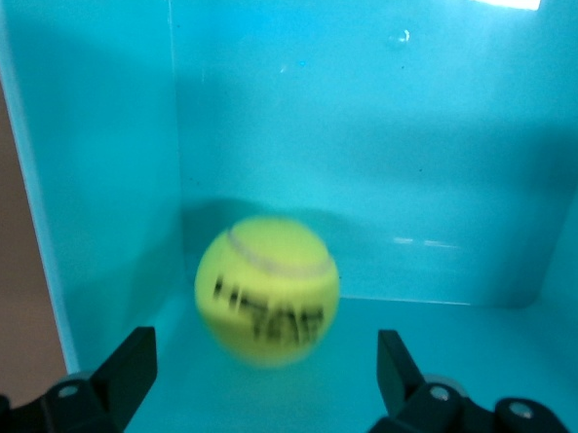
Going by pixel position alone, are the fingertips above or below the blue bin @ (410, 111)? below
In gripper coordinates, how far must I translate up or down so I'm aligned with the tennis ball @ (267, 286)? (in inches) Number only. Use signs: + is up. 0.8
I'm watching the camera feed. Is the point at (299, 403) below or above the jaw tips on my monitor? below
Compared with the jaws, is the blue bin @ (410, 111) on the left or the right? right
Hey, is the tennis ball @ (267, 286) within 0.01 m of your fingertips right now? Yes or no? no
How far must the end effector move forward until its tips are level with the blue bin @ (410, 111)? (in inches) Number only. 1.6
